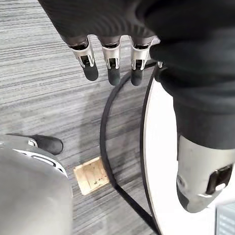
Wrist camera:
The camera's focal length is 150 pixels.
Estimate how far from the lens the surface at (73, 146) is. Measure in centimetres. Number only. 64.4
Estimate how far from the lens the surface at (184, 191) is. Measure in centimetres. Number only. 8.0
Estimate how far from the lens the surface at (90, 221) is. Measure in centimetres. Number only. 67.1
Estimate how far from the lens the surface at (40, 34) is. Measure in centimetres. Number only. 61.4
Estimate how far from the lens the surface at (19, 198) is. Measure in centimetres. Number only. 14.7
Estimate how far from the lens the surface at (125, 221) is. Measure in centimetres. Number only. 75.1
